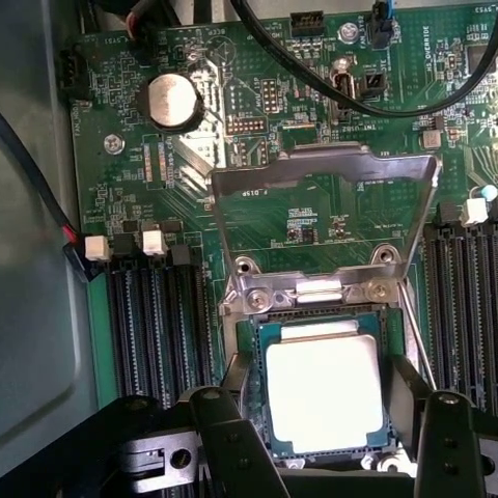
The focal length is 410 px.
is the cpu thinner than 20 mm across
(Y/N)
N.

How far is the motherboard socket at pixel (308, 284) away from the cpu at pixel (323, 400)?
45 mm.

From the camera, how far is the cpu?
156 mm.

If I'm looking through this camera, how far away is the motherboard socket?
158 mm.

